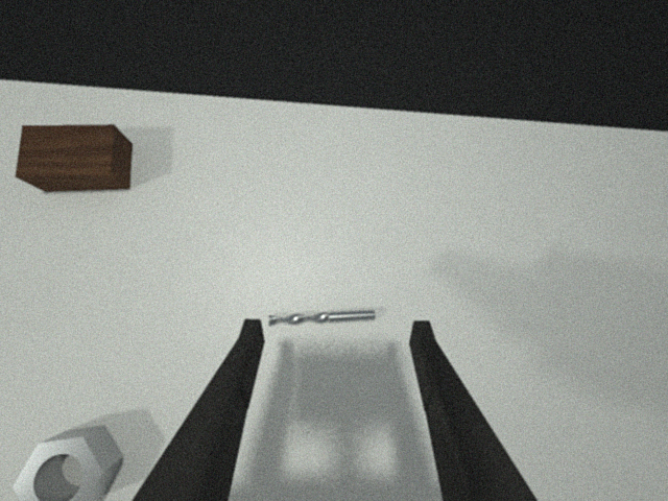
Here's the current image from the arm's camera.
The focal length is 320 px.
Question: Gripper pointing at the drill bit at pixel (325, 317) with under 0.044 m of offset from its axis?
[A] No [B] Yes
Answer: A

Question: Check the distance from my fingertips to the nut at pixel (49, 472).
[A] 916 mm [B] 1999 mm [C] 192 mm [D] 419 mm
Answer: C

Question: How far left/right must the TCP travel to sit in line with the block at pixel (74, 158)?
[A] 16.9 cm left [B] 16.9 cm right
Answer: A

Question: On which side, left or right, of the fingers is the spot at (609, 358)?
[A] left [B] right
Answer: B

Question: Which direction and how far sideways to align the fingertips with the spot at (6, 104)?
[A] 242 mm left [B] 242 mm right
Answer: A

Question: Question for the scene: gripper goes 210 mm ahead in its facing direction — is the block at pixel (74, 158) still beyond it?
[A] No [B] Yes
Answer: A

